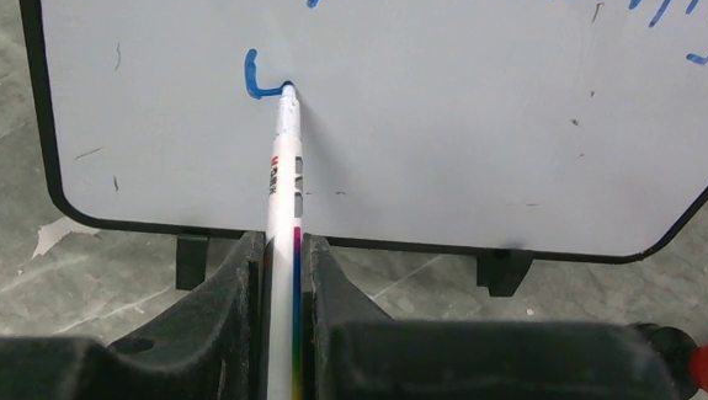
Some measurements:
What's the range from the camera to pixel (658, 191)?
1. 4.0 cm
2. 7.4 cm
3. 13.8 cm
4. 25.8 cm
4
Is pixel (536, 24) farther from the camera than pixel (232, 284)?
1. No
2. Yes
2
What's the z-distance of pixel (73, 76) from the camera?
1. 17.8 cm
2. 36.4 cm
3. 74.3 cm
4. 8.7 cm
1
what depth is pixel (547, 145) at
1. 23.0 cm
2. 46.4 cm
1
Compute the depth of pixel (165, 0) in camera coordinates.
1. 9.4 cm
2. 16.5 cm
2
Give me the depth of pixel (463, 6).
1. 12.7 cm
2. 18.2 cm
3. 26.3 cm
4. 37.9 cm
2
